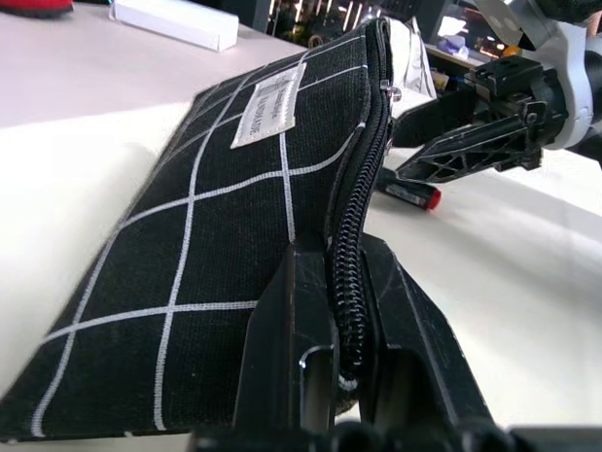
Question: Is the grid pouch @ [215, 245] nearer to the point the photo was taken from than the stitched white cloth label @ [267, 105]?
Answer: yes

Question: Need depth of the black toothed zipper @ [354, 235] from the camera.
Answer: 7.9 cm

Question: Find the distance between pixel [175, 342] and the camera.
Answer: 9.9 cm

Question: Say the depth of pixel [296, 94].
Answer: 14.9 cm

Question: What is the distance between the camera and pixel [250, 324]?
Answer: 6.7 cm

